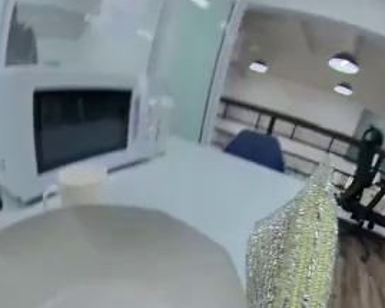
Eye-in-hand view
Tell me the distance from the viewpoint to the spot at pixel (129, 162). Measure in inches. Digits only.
27.5
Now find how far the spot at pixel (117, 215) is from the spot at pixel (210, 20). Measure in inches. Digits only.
88.3
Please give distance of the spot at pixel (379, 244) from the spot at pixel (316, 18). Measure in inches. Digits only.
101.0
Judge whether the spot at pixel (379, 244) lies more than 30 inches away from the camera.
Yes.
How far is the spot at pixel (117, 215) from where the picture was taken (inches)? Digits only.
12.4
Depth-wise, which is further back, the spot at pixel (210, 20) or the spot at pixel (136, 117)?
spot at pixel (210, 20)
